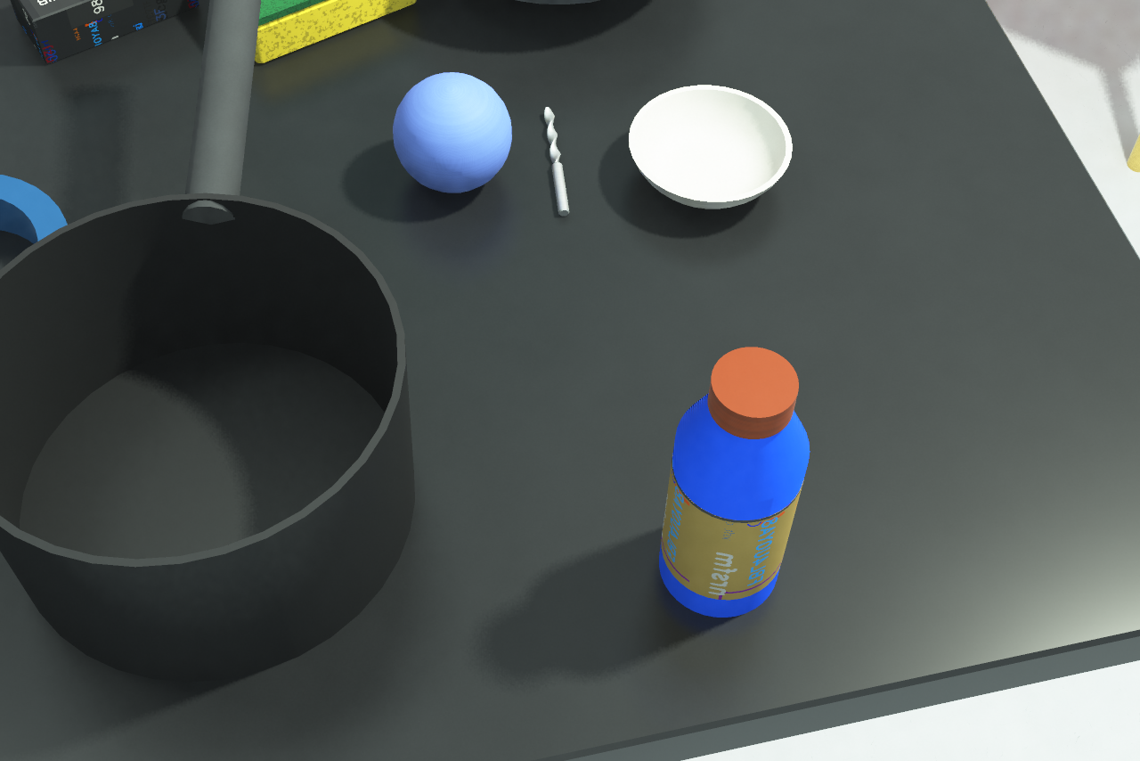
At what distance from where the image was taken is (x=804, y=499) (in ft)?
2.085

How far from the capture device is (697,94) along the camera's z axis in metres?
0.750

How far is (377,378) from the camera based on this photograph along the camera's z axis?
63.8 cm

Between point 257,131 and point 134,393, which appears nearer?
point 134,393

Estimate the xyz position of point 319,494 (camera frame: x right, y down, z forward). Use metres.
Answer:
(-0.104, 0.047, 0.628)

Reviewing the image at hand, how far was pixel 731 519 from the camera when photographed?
0.541 m

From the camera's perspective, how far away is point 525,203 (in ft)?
2.402

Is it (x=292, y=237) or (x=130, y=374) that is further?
(x=130, y=374)

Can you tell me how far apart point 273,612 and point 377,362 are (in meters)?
0.123

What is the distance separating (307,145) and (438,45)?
0.318ft

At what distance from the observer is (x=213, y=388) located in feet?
2.160

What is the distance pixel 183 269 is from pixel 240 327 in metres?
0.043

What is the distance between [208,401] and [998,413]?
1.134ft

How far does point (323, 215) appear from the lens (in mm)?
725

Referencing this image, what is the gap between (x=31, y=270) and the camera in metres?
0.588

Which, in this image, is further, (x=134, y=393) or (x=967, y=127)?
(x=967, y=127)

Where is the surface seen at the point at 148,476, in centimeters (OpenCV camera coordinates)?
(-17.7, 4.0, 63.1)
